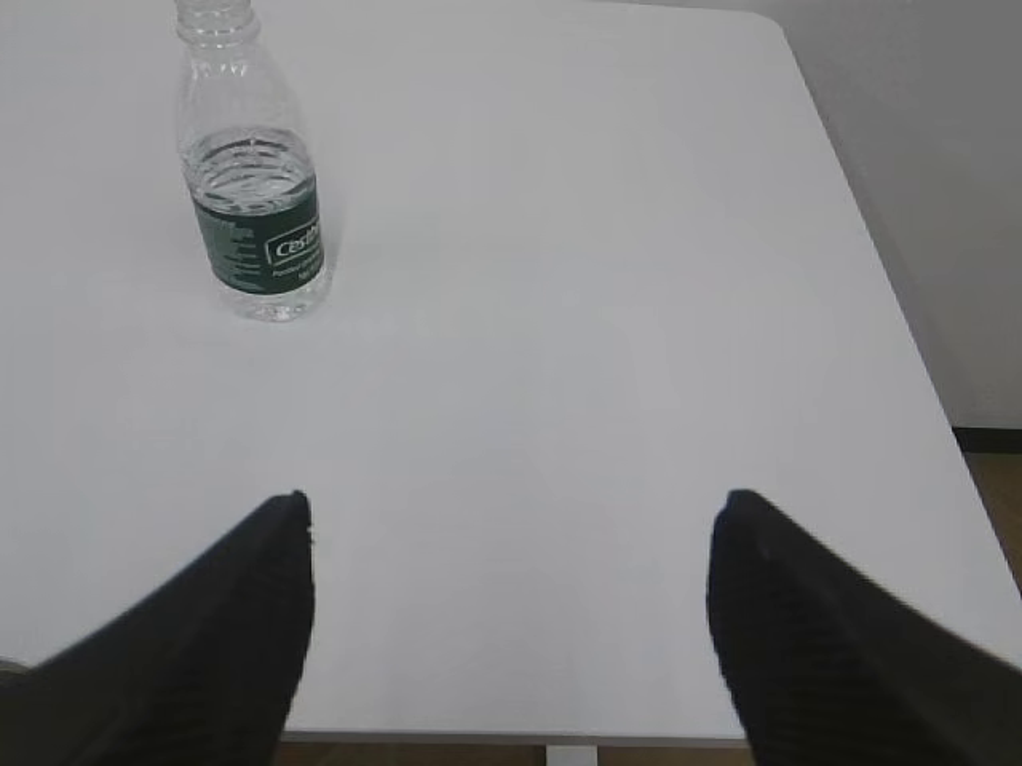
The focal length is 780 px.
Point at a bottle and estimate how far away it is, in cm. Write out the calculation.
Position in the image: (249, 176)
Edge pixels: (183, 172), (304, 142)
Span in the image = √((304 − 183)² + (172 − 142)²) = 125 px
Physical span ≈ 5.7 cm
Depth = focal length × physical span / span in the image = 780 × 5.7 / 125 = 35.6 cm
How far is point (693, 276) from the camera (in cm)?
48.2
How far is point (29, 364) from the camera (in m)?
0.399
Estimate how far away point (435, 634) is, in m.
0.329
